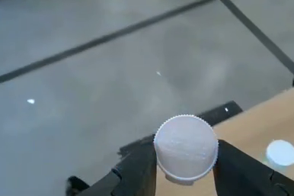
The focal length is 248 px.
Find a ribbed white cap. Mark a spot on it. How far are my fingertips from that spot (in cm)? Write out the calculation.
Where the fingertips would meet: pixel (188, 151), depth ≈ 11.0 cm
Ribbed white cap: pixel (184, 146), depth ≈ 10.0 cm
Ahead = object depth − fingertip depth = 10.0 − 11.0 = -1.0 cm
Right of the fingertips ≈ -0.3 cm
Down from the fingertips ≈ -0.4 cm
Straight-line distance = √(ahead² + right² + down²) = √((-1.0)² + (-0.3)² + (-0.4)²) = 1.1 cm
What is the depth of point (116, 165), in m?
0.078
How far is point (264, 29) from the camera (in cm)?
175.2
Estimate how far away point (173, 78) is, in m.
1.576
